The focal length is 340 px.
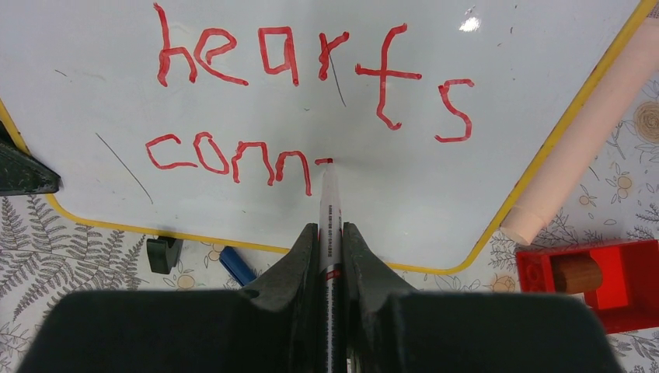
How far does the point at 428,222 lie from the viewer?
218 millimetres

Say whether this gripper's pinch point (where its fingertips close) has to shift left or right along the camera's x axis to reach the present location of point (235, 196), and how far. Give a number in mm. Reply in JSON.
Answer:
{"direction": "left", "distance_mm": 62}

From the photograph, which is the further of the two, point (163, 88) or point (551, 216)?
point (551, 216)

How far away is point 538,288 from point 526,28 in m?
0.196

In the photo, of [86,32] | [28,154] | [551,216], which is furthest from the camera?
[551,216]

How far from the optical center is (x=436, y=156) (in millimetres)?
186

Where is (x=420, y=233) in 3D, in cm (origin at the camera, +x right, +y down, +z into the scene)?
(5.8, 2.9, 22.5)

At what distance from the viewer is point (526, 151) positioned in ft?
0.587

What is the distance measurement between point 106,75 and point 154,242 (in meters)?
0.115

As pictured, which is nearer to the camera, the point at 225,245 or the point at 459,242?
the point at 459,242

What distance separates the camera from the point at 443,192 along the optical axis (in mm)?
201

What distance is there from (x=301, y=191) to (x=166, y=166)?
0.084m

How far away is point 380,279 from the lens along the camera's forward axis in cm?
8.5

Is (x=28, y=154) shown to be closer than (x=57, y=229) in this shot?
Yes

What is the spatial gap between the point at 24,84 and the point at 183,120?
82mm

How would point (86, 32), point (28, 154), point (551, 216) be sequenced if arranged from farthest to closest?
point (551, 216) → point (28, 154) → point (86, 32)

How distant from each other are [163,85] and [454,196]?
0.172 m

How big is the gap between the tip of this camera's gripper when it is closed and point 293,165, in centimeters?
6.2

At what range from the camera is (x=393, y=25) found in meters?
0.145

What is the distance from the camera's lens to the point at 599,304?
26.3 cm

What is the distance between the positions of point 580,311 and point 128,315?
0.145 feet

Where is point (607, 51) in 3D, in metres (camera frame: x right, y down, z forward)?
(0.121, -0.061, 0.146)

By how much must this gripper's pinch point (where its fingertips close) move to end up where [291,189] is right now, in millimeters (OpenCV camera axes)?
(-25, -19, 60)

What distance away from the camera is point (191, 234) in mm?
244

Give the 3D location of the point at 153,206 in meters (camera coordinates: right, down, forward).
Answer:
(-0.122, 0.011, 0.228)

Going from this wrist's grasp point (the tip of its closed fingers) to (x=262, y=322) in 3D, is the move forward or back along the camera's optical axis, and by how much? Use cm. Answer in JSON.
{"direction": "back", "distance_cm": 10.5}

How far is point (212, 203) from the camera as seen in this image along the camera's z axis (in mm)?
223
